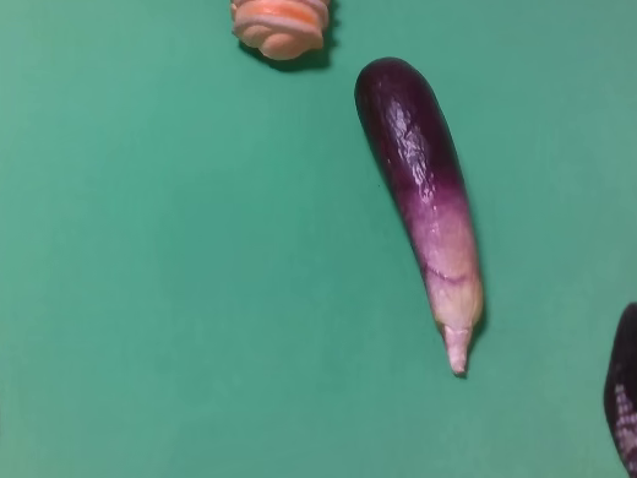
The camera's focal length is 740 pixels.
Q: Give me the width of the purple eggplant located at (401, 115), please.
A: 1.1 in.
